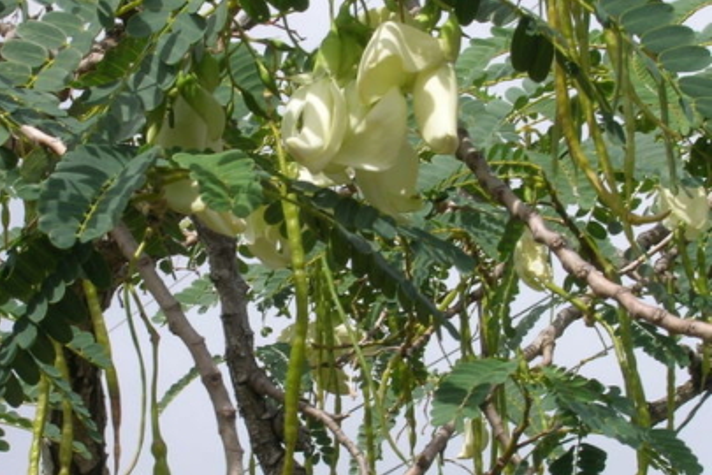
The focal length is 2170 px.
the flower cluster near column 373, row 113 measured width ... 0.4 feet
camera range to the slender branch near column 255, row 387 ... 7.7 feet
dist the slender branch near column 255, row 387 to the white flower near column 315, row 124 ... 2.6 feet
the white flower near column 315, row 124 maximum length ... 0.2 feet
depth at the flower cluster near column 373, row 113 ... 5.2 feet
